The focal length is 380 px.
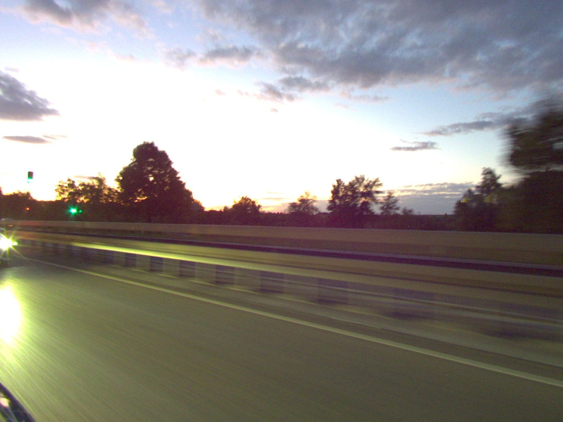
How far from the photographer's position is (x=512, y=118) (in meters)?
16.9

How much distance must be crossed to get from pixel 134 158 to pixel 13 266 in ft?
138

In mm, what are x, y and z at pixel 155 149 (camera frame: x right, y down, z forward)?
(-16859, -8051, 52181)

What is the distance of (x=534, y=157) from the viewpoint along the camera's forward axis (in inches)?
606

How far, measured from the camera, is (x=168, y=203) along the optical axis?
161 ft

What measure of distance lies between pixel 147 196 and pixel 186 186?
7.61 meters

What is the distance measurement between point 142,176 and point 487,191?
210ft

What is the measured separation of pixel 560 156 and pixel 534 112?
208 centimetres

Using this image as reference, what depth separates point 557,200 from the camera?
1554 centimetres

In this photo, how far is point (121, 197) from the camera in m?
47.8

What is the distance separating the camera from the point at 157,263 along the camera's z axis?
11459mm

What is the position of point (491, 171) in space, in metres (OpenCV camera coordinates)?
(43.00, -7.83, 75.74)

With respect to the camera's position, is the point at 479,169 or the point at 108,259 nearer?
the point at 108,259

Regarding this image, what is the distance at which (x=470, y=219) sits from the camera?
7155 centimetres

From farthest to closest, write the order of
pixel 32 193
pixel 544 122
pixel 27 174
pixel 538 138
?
pixel 32 193 > pixel 27 174 > pixel 544 122 > pixel 538 138

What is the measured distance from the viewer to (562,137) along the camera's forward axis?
597 inches

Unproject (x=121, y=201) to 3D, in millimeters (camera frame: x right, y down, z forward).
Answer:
(-19533, -1111, 47899)

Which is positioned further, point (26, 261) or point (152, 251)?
point (26, 261)

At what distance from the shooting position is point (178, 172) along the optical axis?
51375 millimetres

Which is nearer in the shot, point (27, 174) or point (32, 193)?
point (27, 174)

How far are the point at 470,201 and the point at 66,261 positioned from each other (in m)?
76.1

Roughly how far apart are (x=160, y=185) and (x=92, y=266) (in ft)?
136

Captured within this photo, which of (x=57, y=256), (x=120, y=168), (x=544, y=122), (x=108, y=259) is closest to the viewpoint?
(x=108, y=259)
